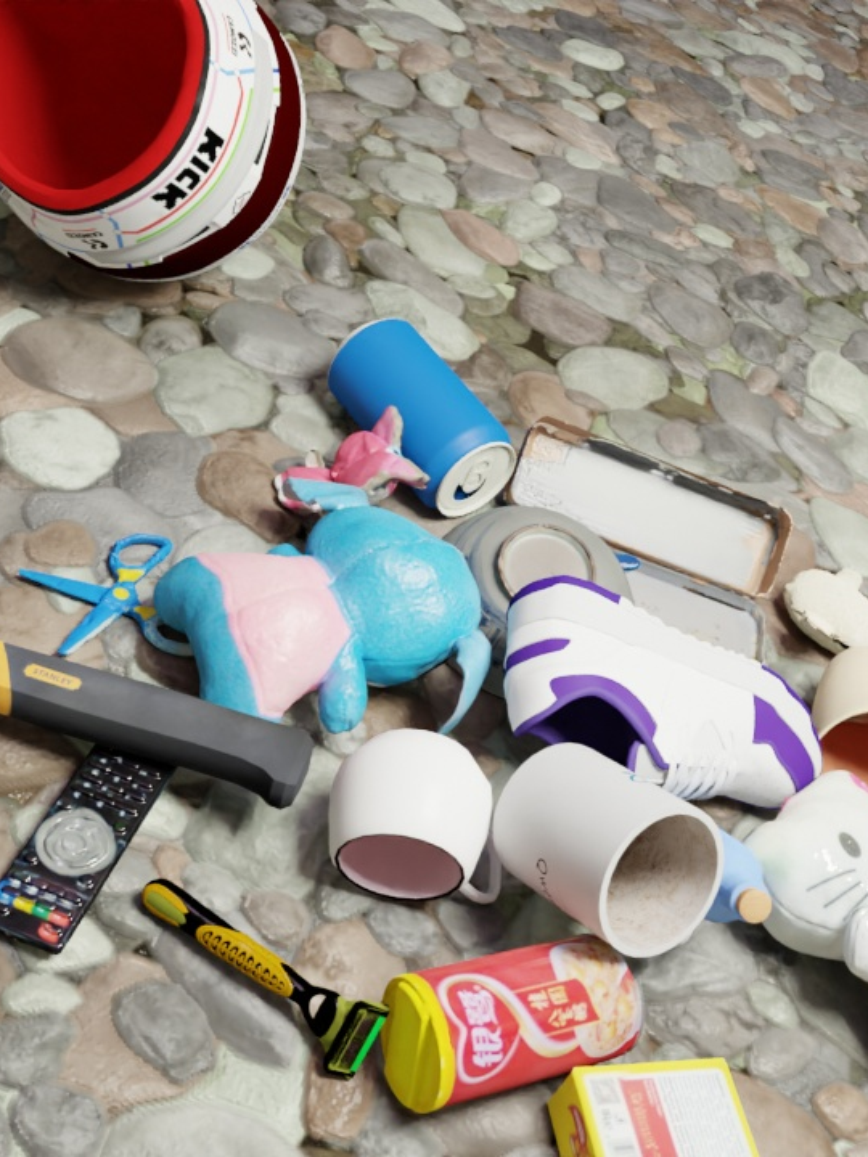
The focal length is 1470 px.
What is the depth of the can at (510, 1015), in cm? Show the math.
Edge pixels: (382, 1055), (637, 982)
Physical size: about 13.6 cm
Size in the image = sqrt((637 - 382)^2 + (1055 - 982)^2) = 265 px
Distance from the camera = focal length * physical size / size in the image = 1470 * 13.6 / 265 = 75.4 cm
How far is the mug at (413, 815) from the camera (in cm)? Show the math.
Edge pixels: (413, 728), (413, 900)
Physical size: about 9.6 cm
Size in the image = 900 - 728 = 172 px
Distance from the camera = focal length * physical size / size in the image = 1470 * 9.6 / 172 = 82.0 cm
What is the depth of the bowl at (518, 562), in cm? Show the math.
Edge pixels: (483, 630), (622, 566)
Physical size: about 10.1 cm
Size in the image = sqrt((622 - 483)^2 + (630 - 566)^2) = 153 px
Distance from the camera = focal length * physical size / size in the image = 1470 * 10.1 / 153 = 97.0 cm
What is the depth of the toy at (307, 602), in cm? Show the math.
Edge pixels: (154, 604), (481, 604)
Physical size: about 20.0 cm
Size in the image = 481 - 154 = 327 px
Distance from the camera = focal length * physical size / size in the image = 1470 * 20.0 / 327 = 89.9 cm
